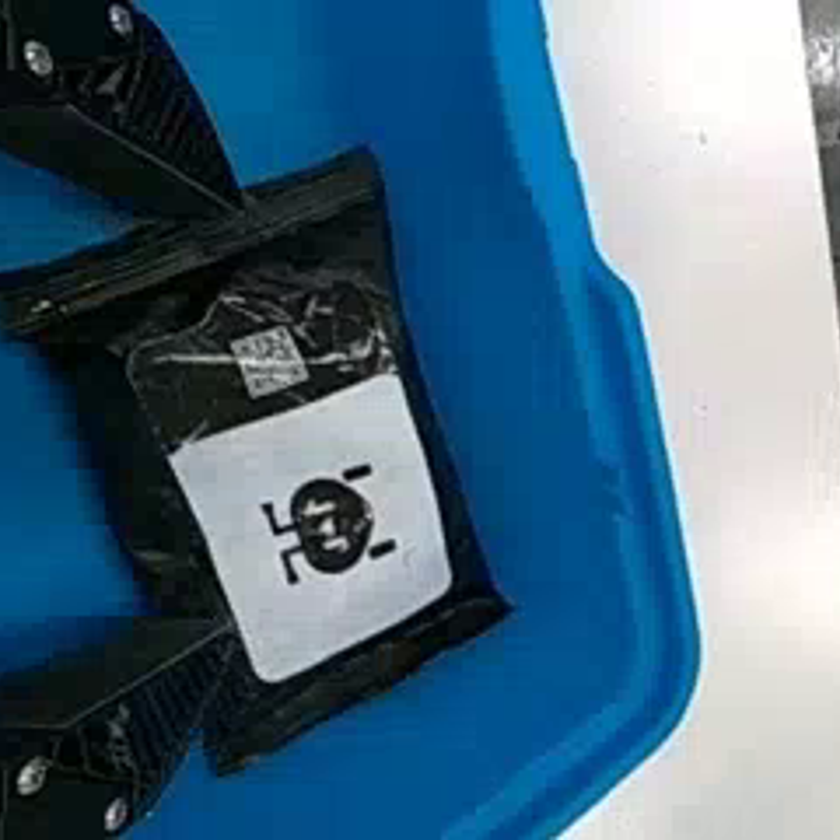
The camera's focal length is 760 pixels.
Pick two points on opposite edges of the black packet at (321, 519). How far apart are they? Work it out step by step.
Physical size ≈ 13.3 cm
Opposite edges: (178, 224), (399, 681)
Apparent size = √((399 − 178)² + (681 − 224)²) = 508 px
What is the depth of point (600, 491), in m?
0.190
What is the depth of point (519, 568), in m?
0.225
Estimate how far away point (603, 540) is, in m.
0.196
